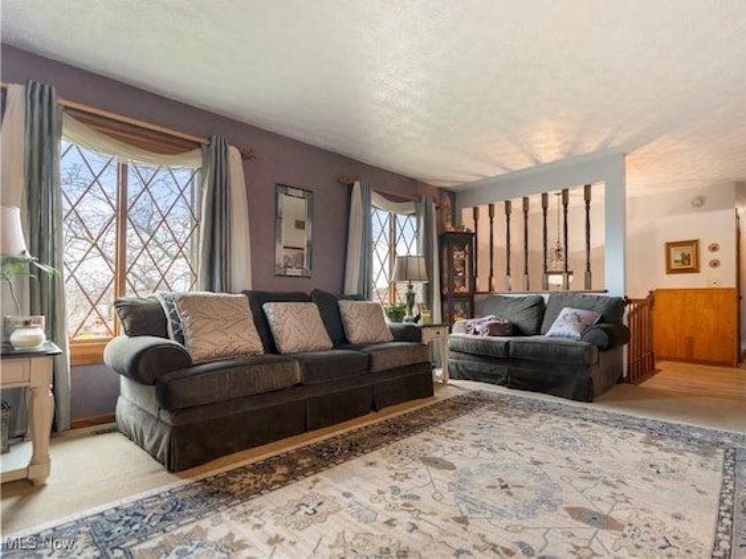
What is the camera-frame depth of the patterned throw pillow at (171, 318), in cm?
260.5
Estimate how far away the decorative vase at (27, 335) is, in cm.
196.1
